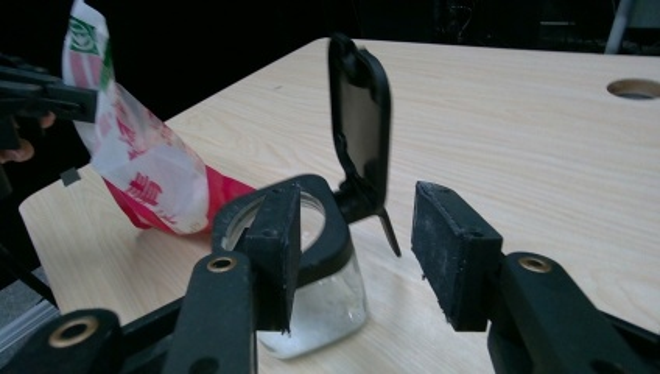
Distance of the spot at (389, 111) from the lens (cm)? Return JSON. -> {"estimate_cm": 13.1}
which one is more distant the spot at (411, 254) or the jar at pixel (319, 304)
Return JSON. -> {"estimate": "spot at (411, 254)"}
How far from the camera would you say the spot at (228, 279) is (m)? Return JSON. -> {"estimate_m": 0.068}
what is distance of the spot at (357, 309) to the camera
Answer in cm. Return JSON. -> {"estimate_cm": 20.2}
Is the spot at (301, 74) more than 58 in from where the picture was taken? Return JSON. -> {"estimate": false}
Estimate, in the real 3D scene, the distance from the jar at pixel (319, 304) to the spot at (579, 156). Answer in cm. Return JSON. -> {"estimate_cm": 26.6}
